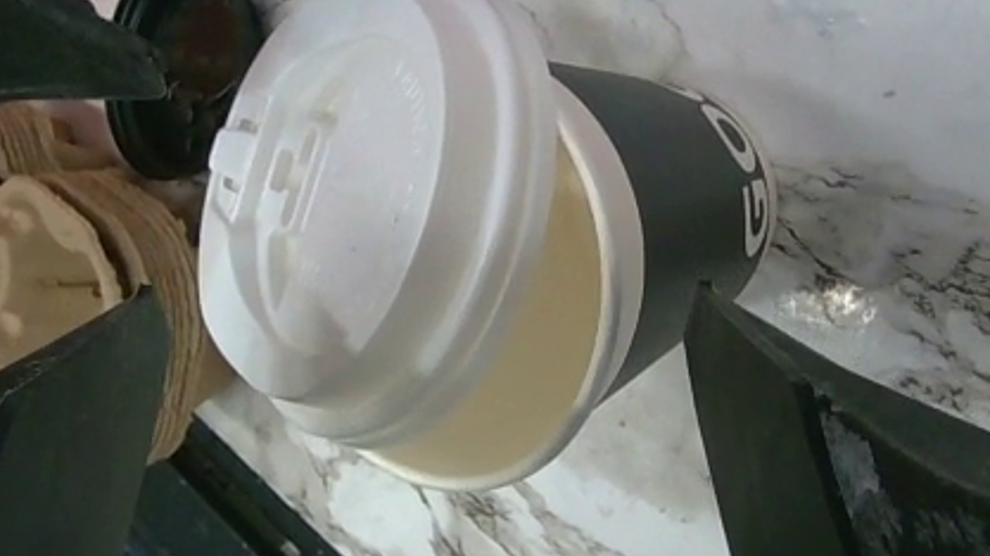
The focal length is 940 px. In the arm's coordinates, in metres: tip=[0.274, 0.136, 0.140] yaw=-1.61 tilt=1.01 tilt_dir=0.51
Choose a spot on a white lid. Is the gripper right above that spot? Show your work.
White lid: at (385, 153)
Spot straight below the gripper: (424, 318)
Gap right in the image: about -0.010 m
Gap up in the image: about 0.026 m
Image right, in the arm's axes = (cos(yaw), sin(yaw)) = (cos(-1.61), sin(-1.61)) = (-0.039, -0.999)
Image up, in the arm's axes = (-sin(yaw), cos(yaw)) = (0.999, -0.039)
Move = gap right * image right + gap up * image up = -0.010 * (-0.039, -0.999) + 0.026 * (0.999, -0.039) = (0.026, 0.009) m
Target = tip + move = (0.274, 0.136) + (0.026, 0.009) = (0.300, 0.145) m
Length of the move = sqrt(0.026^2 + 0.009^2) = 0.028 m
Lined up (within 0.02 m)? 0.028 >= 0.02, so no
